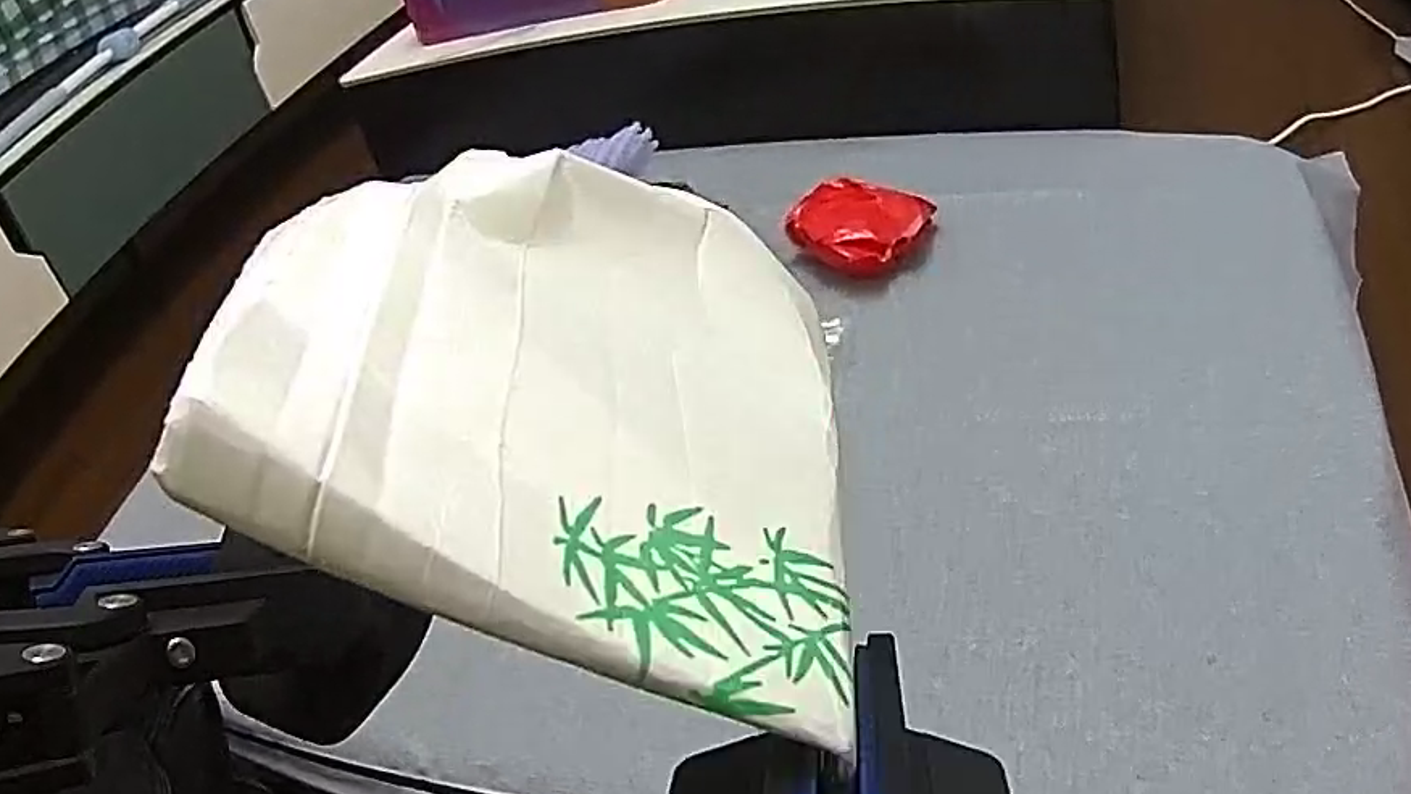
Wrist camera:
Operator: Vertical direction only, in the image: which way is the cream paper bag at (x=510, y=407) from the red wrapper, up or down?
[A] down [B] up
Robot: [A] down
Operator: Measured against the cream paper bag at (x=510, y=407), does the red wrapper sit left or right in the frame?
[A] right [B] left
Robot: [A] right
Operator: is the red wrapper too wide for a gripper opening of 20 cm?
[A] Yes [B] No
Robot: [B] No
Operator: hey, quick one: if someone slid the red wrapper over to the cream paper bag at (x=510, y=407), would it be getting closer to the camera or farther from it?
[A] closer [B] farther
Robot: [A] closer
